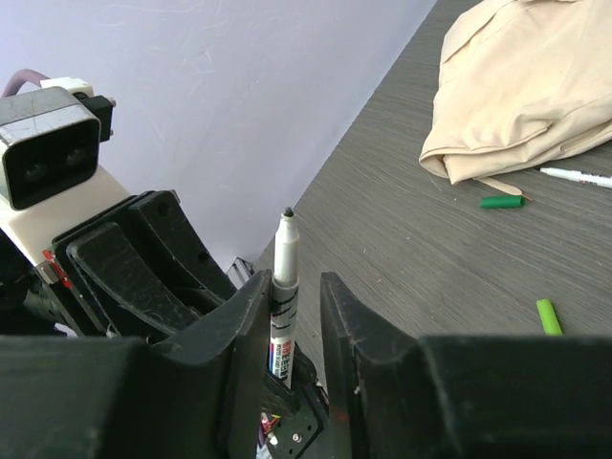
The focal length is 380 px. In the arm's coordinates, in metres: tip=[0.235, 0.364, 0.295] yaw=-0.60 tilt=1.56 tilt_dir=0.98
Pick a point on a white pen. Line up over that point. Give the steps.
White pen: at (285, 281)
Where the gripper would land: (542, 409)
Error right in the image: about 0.008 m (measured parallel to the ground, though from here the point appears left of the landing spot)
Error up in the image: about -0.010 m (measured parallel to the ground, though from here the point appears above the landing spot)
Image right, in the arm's axes = (cos(yaw), sin(yaw)) = (cos(-0.60), sin(-0.60)) = (0.825, -0.565)
Image up, in the arm's axes = (-sin(yaw), cos(yaw)) = (0.565, 0.825)
Move = error right * image right + error up * image up = 0.008 * (0.825, -0.565) + (-0.010) * (0.565, 0.825) = (0.001, -0.013) m
Target = tip + move = (0.235, 0.364) + (0.001, -0.013) = (0.236, 0.351) m
Length of the move = sqrt(0.001^2 + (-0.013)^2) = 0.013 m
Lined up before the move (within 0.02 m)? 0.013 < 0.02, so yes
